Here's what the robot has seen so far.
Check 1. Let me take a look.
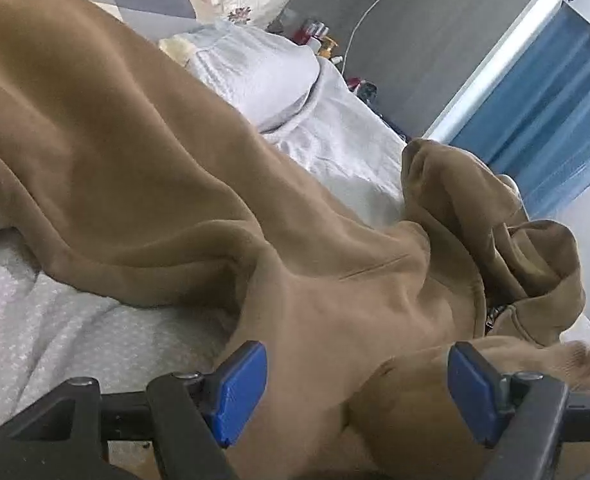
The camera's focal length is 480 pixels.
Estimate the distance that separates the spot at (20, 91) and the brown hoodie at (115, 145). 0.080 m.
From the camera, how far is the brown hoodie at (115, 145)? 0.320 m.
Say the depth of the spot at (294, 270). 0.369 m.
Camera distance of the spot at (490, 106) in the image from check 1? 2.161 m.
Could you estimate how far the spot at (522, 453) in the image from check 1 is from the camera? 0.066 m.
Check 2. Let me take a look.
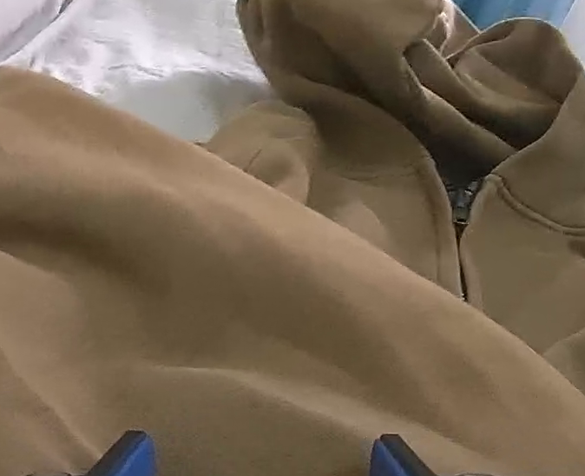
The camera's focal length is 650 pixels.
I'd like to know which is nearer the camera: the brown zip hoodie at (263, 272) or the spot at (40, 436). The spot at (40, 436).
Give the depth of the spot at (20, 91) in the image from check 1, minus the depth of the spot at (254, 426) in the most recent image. 0.109 m.
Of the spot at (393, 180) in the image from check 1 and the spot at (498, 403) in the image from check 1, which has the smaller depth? The spot at (498, 403) in the image from check 1.
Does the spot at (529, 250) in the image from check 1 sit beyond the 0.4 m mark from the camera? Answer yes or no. Yes.
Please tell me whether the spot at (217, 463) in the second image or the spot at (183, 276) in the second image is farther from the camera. The spot at (183, 276) in the second image.
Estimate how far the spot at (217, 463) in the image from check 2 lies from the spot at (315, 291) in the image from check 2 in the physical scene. 0.074 m.
